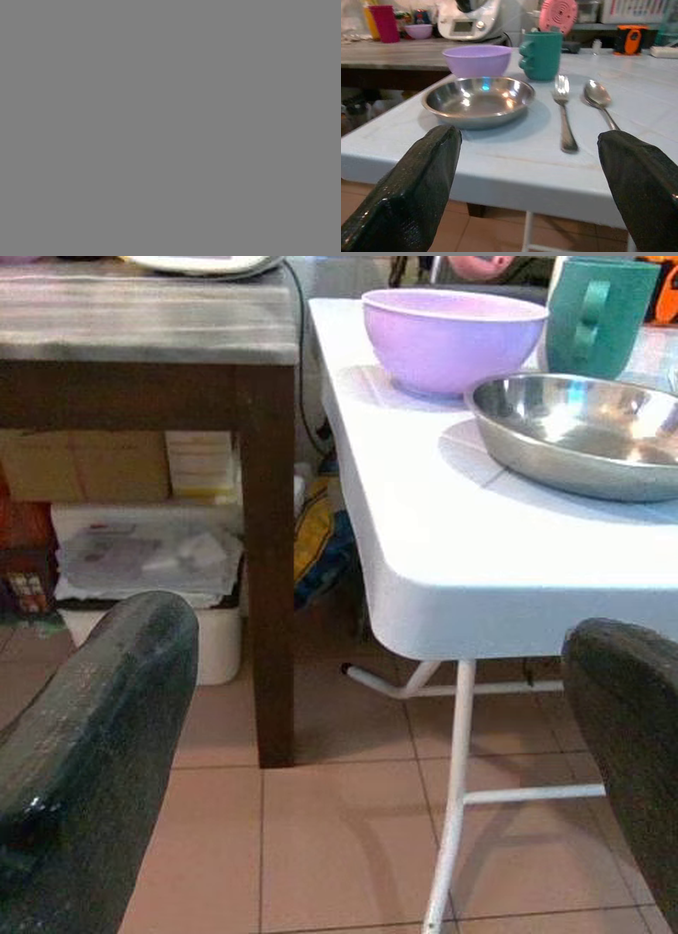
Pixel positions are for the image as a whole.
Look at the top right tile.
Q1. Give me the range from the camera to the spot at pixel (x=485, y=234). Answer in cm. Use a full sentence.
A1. The spot at pixel (x=485, y=234) lies at roughly 89.0 cm from the camera.

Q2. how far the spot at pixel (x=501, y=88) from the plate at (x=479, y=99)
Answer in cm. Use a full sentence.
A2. The vector from the spot at pixel (x=501, y=88) to the plate at (x=479, y=99) has a length of 4.3 cm.

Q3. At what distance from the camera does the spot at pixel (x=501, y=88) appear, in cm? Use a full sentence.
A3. The z-distance from the camera to the spot at pixel (x=501, y=88) is 35.6 cm.

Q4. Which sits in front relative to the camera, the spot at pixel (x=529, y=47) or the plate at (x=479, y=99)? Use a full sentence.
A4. In this photo, of the spot at pixel (x=529, y=47) and the plate at (x=479, y=99), the one closer to the camera is the plate at (x=479, y=99).

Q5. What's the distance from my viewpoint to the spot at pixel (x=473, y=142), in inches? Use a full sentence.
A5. In this image, the depth of the spot at pixel (x=473, y=142) is roughly 9.6 in.

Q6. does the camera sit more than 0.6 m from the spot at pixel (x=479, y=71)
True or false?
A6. False

